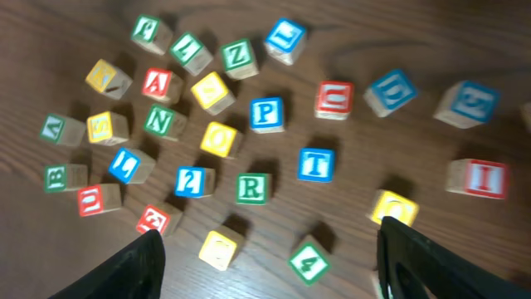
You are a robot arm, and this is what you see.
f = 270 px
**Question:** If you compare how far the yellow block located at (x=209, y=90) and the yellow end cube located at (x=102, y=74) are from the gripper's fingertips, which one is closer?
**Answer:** the yellow block

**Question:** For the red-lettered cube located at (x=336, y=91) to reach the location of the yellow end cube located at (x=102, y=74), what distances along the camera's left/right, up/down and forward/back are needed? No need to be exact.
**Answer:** 10 inches to the left; 1 inch up; 2 inches forward

